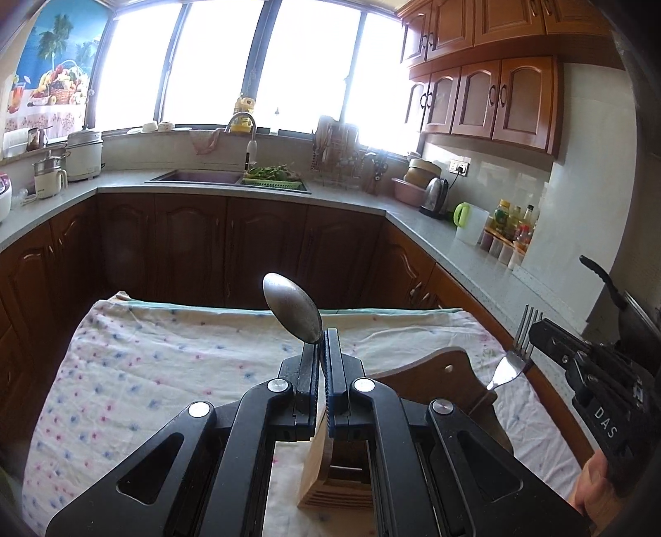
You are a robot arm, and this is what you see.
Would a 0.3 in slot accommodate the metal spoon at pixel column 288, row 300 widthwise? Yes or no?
No
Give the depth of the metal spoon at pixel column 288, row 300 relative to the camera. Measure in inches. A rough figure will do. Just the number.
5
